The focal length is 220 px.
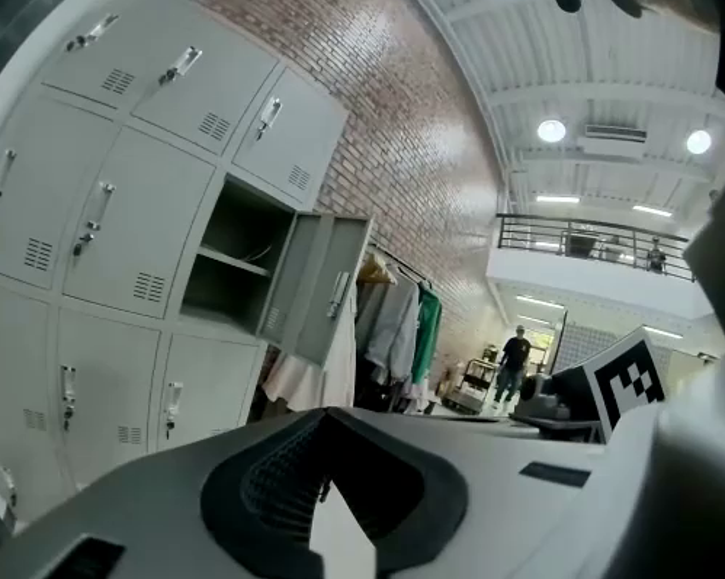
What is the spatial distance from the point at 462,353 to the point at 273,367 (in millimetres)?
4128

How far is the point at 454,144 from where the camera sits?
8.179 ft

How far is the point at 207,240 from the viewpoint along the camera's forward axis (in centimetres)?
68.7

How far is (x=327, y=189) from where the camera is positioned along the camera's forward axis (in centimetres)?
120.1

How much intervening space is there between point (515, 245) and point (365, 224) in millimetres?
5363

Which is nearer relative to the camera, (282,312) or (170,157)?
(170,157)

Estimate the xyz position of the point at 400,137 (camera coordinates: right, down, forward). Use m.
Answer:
(0.346, -1.271, 1.640)

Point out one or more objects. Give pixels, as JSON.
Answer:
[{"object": "person", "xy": [513, 359]}]

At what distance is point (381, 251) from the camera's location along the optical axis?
139.9cm

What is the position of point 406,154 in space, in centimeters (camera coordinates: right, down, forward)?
(39.8, -115.7, 173.1)

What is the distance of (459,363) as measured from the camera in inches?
157.37

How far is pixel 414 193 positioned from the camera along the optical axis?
1.91 meters

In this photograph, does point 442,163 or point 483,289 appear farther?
point 483,289

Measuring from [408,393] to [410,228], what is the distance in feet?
4.72

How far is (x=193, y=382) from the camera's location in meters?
0.47

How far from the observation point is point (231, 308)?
2.835 ft

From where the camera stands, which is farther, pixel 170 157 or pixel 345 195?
pixel 345 195

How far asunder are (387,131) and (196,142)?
154.2cm
